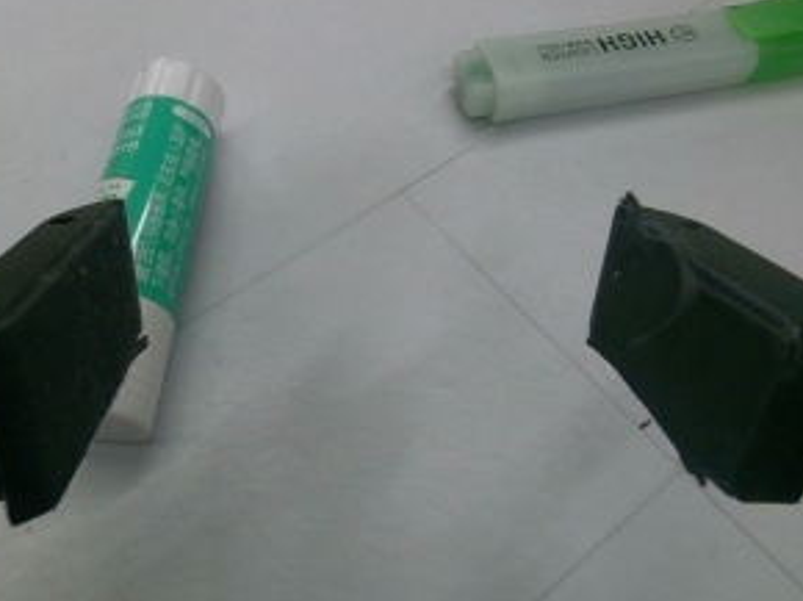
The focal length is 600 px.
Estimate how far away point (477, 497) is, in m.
0.124
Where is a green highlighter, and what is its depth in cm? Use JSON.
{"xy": [798, 34], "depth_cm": 16.5}
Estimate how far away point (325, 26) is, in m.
0.197
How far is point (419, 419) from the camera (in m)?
0.133
